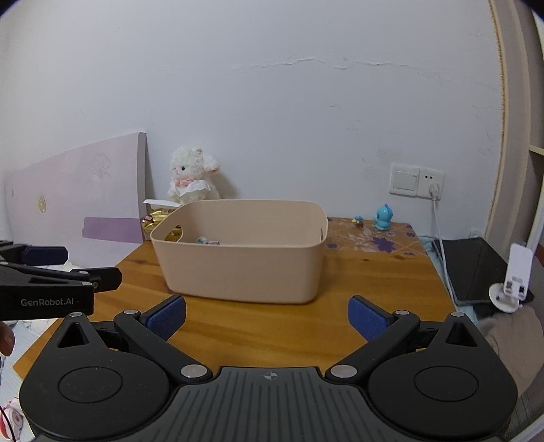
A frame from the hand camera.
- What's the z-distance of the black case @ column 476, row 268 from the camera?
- Looks like 51.9 centimeters.
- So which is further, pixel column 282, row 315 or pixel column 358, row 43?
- Pixel column 358, row 43, by depth.
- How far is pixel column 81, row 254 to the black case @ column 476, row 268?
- Somewhere around 149.5 centimeters.
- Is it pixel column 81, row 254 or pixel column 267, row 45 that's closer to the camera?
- Pretty sure it's pixel column 267, row 45.
